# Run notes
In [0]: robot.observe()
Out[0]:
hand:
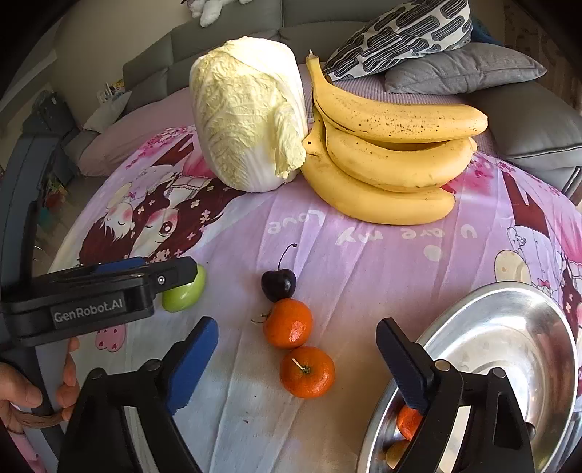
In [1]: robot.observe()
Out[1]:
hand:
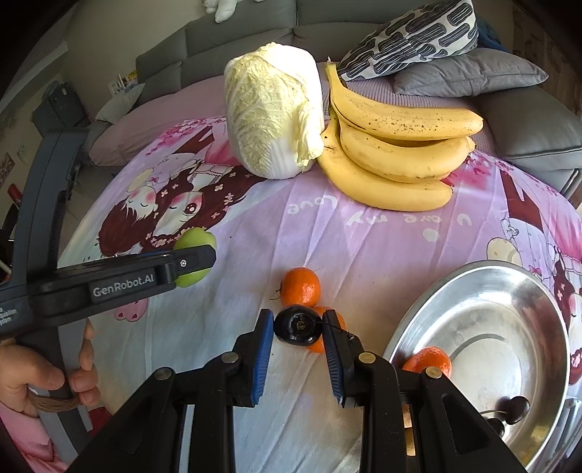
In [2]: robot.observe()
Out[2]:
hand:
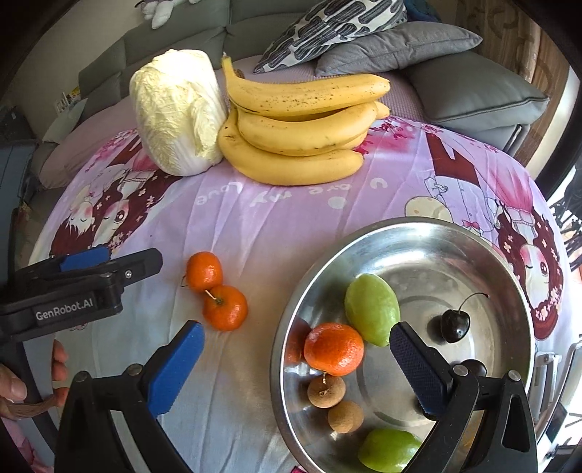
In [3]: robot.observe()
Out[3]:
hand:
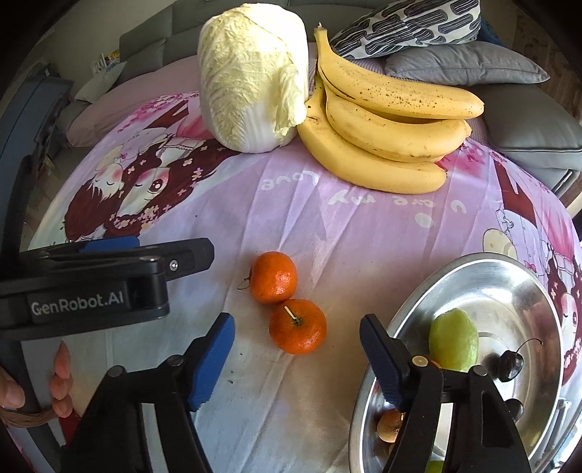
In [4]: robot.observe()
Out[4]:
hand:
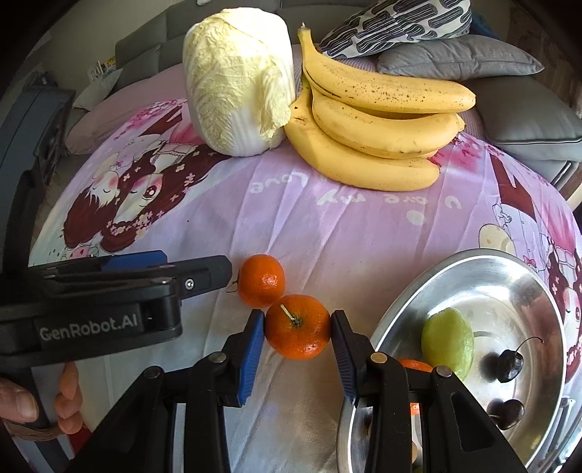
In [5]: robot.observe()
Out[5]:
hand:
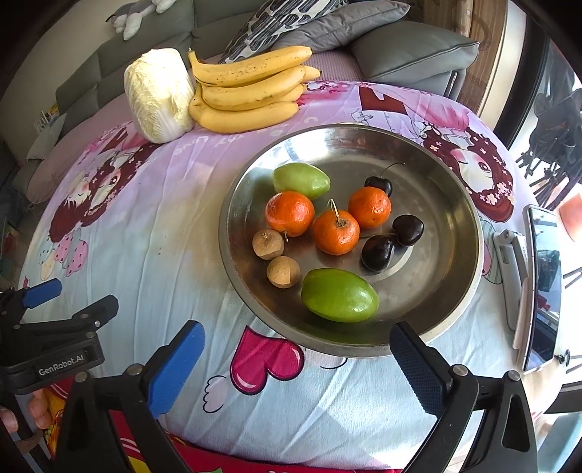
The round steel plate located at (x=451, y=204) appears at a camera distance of 17.8 cm.
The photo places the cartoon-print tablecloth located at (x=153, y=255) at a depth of 20.4 cm.
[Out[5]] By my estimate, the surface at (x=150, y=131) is 26.3 cm from the camera.
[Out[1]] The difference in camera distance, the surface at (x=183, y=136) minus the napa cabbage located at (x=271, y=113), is 24.9 cm.
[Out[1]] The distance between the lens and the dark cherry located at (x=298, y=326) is 11.6 cm.
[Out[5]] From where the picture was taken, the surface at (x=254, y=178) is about 20.7 cm away.
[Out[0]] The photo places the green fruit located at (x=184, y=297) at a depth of 17.6 cm.
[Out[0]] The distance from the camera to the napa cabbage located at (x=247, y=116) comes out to 14.3 cm.
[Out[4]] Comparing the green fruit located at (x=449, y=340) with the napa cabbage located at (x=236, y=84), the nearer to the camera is the green fruit.
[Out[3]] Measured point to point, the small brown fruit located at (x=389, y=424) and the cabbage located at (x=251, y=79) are 26.2 cm apart.
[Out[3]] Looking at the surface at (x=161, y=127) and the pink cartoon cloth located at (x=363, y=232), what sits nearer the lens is the pink cartoon cloth located at (x=363, y=232).
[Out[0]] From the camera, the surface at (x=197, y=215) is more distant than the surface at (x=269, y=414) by 11.5 cm.
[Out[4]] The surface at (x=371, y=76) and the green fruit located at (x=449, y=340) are 20.9 cm apart.
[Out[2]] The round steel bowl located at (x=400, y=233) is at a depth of 17.1 cm.
